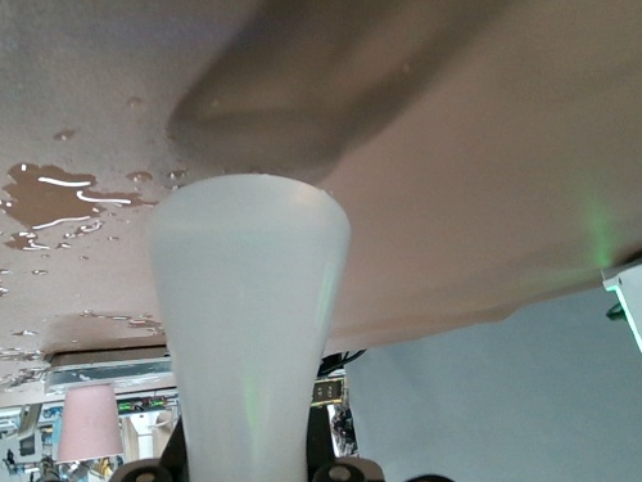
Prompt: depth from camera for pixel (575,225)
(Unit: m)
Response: 0.350

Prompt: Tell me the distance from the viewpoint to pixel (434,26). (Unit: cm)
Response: 12.8

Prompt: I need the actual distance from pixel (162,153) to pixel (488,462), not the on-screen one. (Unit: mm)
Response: 1765

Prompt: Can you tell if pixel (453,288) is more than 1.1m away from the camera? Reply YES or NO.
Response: NO

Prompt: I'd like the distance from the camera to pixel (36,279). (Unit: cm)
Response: 27.4

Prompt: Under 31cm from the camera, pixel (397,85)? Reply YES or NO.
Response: YES

